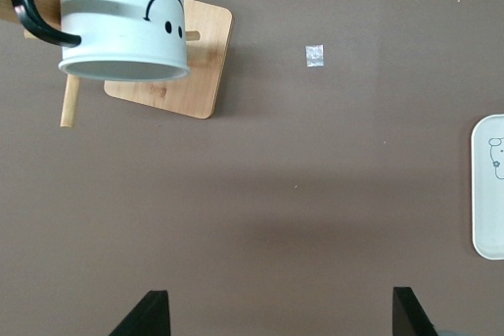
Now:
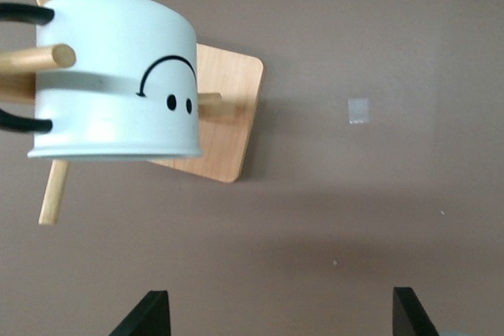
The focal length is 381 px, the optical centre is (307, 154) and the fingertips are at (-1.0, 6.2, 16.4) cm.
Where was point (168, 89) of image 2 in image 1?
[166, 17]
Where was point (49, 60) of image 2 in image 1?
out of view
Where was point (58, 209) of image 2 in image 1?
[74, 116]
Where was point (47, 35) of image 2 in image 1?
out of view
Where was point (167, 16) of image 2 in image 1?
out of view
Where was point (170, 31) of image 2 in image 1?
out of view
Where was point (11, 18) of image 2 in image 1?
out of view
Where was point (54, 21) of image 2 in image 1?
out of view
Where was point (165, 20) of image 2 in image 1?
out of view
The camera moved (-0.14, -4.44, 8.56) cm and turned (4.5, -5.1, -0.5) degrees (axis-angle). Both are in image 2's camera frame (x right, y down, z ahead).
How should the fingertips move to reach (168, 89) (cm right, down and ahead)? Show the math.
Same point in image 1: (166, 17)
Lens distortion: small
With the camera's turn undone = (166, 17) rotated by (-4.5, 5.1, 0.5) degrees = (207, 52)
Disparity in x = 207 - 168 = 39 px
Pixels from centre = 207 - 307 = -100 px
Depth = (focal length * move right - pixels from centre * move ahead) / disparity = (381 * (-0.14) - (-100) * 8.56) / 39 = (-53.34 - (-856)) / 39 = 802.66 / 39 = 20.6 cm
Right of the camera = (x - centre x) * depth / focal length = (168 - 307) * 20.6 / 381 = -7.5 cm
Down from the camera = (y - centre y) * depth / focal length = (89 - 154) * 20.6 / 381 = -3.5 cm
From the fingertips = (right, down, depth) - fingertips = (-7.5, -3.5, 20.6) - (-1.0, 6.2, 16.4) = (-6.5, -9.7, 4.2) cm
Between the fingers? no
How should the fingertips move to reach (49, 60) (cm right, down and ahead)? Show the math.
Same point in image 1: out of view, so can't triangulate
Estimated depth: about 14.7 cm
Right of the camera: about -10.1 cm
Down from the camera: about -3.7 cm
From the fingertips = (right, down, depth) - fingertips = (-10.1, -3.7, 14.7) - (-1.0, 6.2, 16.4) = (-9.1, -9.9, -1.7) cm
Between the fingers? no
